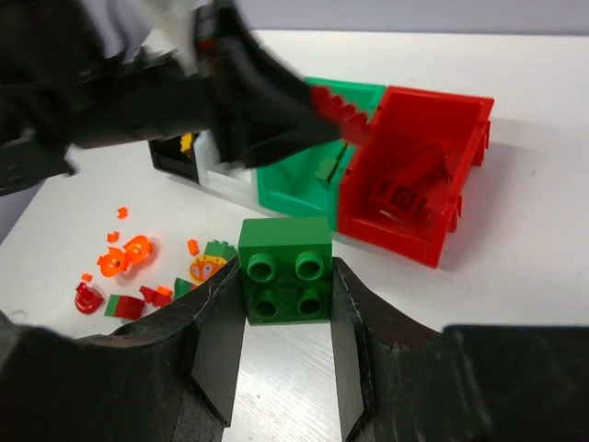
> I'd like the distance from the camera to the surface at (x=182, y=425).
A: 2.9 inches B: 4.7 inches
A: 2.9 inches
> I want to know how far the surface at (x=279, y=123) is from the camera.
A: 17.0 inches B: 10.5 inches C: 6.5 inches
B: 10.5 inches
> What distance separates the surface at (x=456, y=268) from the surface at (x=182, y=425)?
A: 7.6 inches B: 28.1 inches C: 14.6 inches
C: 14.6 inches
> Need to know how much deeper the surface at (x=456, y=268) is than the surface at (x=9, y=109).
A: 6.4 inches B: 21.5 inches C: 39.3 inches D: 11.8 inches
A: 6.4 inches
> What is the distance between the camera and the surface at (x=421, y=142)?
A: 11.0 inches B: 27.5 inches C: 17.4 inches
C: 17.4 inches
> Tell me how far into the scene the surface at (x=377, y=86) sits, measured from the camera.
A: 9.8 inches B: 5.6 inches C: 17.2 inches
C: 17.2 inches
